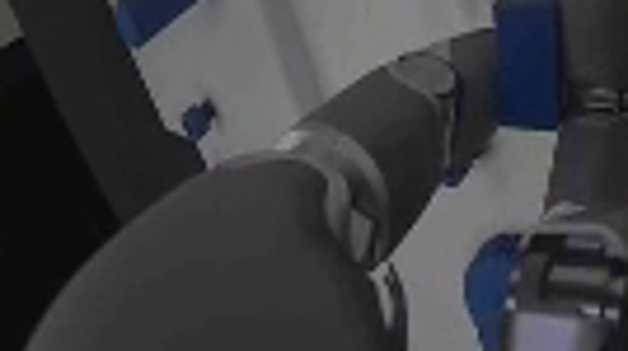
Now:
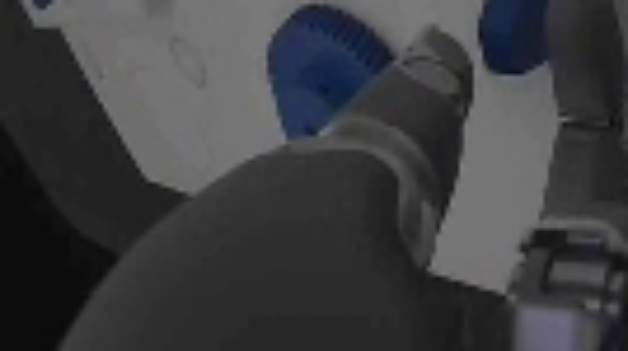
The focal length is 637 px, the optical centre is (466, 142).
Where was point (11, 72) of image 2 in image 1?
[112, 135]
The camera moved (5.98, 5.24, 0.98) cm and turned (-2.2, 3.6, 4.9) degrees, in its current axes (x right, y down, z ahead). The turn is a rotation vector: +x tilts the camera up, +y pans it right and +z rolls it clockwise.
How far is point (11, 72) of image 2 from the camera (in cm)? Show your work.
In image 1: (112, 135)
Lens distortion: too large to triangulate
Depth ~ 47.1 cm
